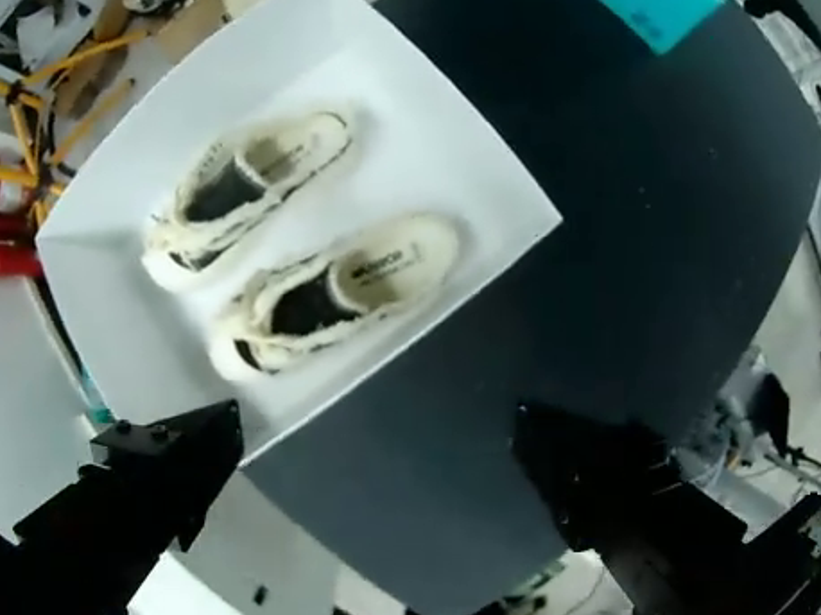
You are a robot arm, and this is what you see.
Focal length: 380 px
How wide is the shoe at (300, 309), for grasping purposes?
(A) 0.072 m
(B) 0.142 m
A
